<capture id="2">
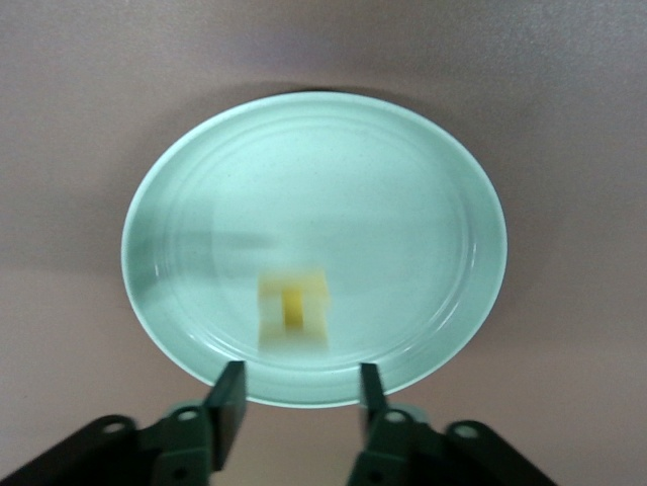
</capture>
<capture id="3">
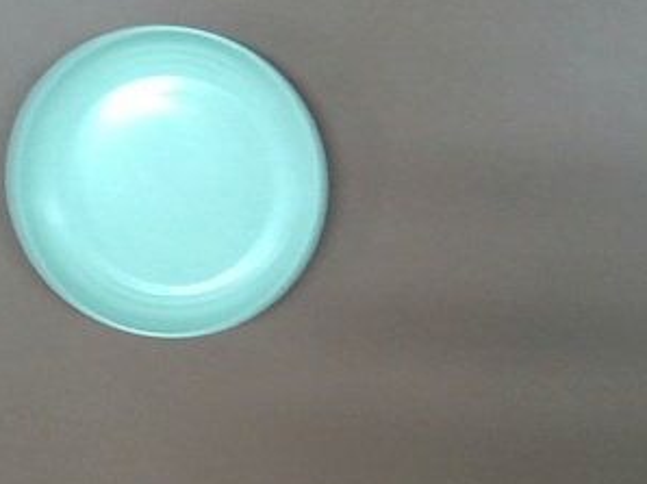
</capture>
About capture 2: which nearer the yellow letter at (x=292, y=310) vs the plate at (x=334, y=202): the plate
